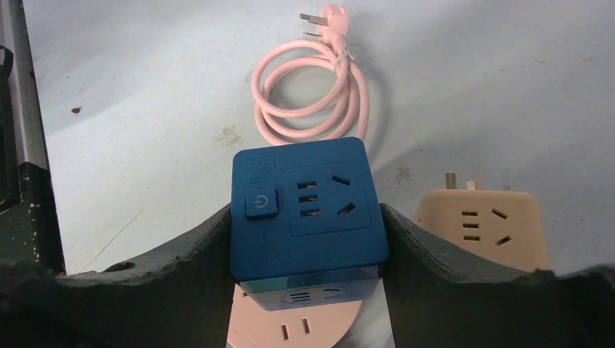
The real width of the dark blue cube socket adapter seen at (310, 244) is roughly 0.057 metres.
The distance from the tan cube adapter seen at (485, 220) to the dark blue cube socket adapter seen at (310, 244) is 0.098 metres.
The dark blue cube socket adapter seen at (310, 244) and the tan cube adapter seen at (485, 220) differ in depth, and the closer of them is the dark blue cube socket adapter.
